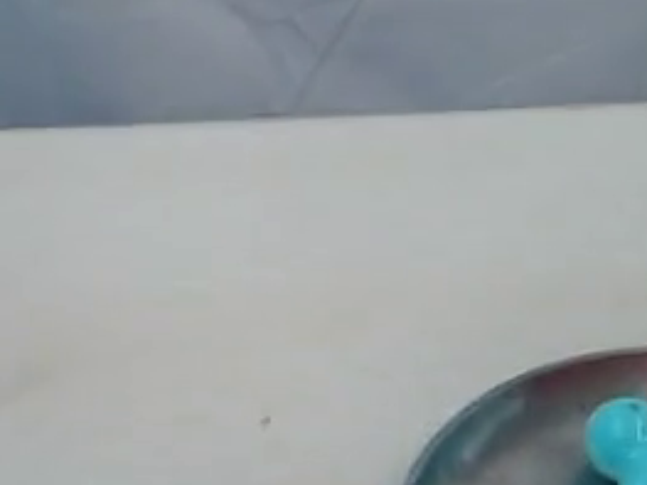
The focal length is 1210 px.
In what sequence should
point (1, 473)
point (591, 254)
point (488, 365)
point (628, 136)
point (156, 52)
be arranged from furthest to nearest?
point (156, 52) > point (628, 136) > point (591, 254) > point (488, 365) > point (1, 473)

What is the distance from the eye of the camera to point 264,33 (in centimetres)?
76.5

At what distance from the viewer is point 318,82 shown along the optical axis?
791 millimetres

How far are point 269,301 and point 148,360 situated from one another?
6.6 cm

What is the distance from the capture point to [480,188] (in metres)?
0.629

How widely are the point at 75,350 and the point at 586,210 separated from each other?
268 mm

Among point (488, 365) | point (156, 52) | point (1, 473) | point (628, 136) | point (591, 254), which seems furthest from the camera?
point (156, 52)

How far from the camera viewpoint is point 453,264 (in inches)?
22.39

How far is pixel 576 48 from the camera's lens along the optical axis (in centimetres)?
80.3

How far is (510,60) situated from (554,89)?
39 millimetres

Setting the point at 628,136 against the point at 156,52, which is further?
the point at 156,52

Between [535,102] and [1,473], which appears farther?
[535,102]

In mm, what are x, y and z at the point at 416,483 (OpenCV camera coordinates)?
(33, 86, 432)

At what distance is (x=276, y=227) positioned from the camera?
0.589 metres

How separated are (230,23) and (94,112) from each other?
0.345ft

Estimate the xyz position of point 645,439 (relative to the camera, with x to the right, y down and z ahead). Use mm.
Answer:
(115, 70, 439)

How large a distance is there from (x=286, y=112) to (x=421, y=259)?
0.257 metres

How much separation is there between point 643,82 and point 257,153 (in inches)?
12.17

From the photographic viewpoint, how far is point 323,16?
0.765 metres

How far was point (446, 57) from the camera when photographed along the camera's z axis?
79.6cm

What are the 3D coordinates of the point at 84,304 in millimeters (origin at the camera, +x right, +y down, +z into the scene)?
(-106, 27, 530)

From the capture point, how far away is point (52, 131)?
65.6 cm

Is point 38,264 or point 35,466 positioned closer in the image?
point 35,466
